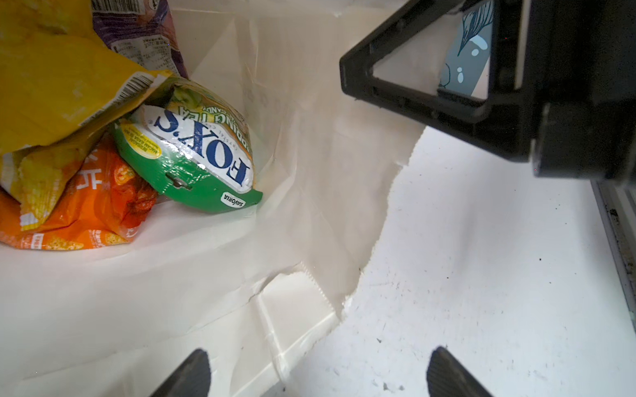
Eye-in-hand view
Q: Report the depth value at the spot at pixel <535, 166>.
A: 82 millimetres
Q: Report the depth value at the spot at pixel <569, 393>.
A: 179 millimetres
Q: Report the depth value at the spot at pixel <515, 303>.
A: 222 millimetres
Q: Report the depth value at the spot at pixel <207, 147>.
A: 202 millimetres
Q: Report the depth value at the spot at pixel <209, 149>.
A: 203 millimetres
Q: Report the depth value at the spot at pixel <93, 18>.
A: 200 millimetres
